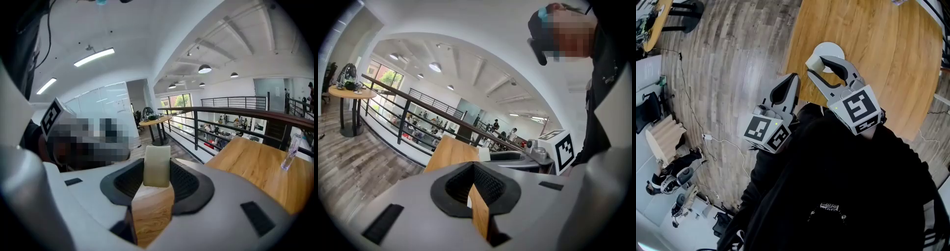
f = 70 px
Query: how far is the spot at (534,77) from the spot at (447,106) in real life
Result: Best guess: 257 inches.
Query: camera-to-spot at (503,124) minus camera-to-spot at (454,151)?
Result: The gap is 239 inches.
Query: How far does the spot at (534,77) lie from the point of view of this shot?
Result: 40 inches from the camera.
Query: For this photo, is the spot at (407,122) or the spot at (447,106) closer to the camera?
Result: The spot at (407,122), by the look of it.
Query: How far back from the lens is the spot at (418,92)?
Result: The camera is 221 inches from the spot at (418,92).
Query: depth of the spot at (452,150)
Result: Maybe 26 inches.
Query: how far is it the spot at (503,124) to the spot at (452,150)
Result: ~268 inches
